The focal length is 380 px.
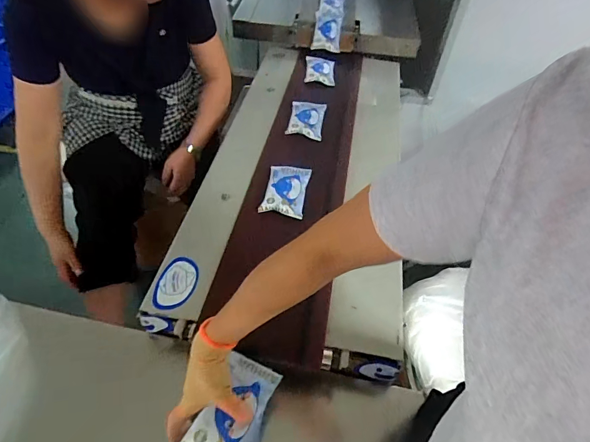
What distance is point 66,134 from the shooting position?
41.61 inches

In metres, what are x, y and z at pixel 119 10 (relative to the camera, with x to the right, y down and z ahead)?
(-0.393, -0.472, 0.861)

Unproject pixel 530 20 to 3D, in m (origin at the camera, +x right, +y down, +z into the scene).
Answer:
(0.644, -0.548, 1.048)

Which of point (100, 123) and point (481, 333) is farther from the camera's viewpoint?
point (100, 123)

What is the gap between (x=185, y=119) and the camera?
3.722 feet

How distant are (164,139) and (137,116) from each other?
0.094 m

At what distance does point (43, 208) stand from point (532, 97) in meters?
1.016

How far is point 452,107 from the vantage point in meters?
1.163

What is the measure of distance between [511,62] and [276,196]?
848mm

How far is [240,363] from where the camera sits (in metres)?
0.558

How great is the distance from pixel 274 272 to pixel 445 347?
0.569m

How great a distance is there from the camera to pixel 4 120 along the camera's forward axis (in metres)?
2.044

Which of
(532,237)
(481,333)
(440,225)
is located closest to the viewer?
(532,237)

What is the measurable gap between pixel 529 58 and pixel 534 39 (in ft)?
0.169

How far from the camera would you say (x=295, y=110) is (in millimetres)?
969

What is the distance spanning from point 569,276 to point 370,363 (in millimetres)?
477

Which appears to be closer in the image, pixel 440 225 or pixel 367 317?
pixel 440 225

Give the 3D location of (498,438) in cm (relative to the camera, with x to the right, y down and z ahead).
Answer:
(10.3, 11.0, 19.4)

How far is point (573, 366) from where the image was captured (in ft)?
0.562

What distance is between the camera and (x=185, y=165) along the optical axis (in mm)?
1053

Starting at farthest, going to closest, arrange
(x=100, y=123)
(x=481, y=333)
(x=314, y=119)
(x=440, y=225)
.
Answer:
1. (x=100, y=123)
2. (x=314, y=119)
3. (x=440, y=225)
4. (x=481, y=333)

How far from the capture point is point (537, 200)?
0.652 ft

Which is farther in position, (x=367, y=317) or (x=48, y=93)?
(x=48, y=93)
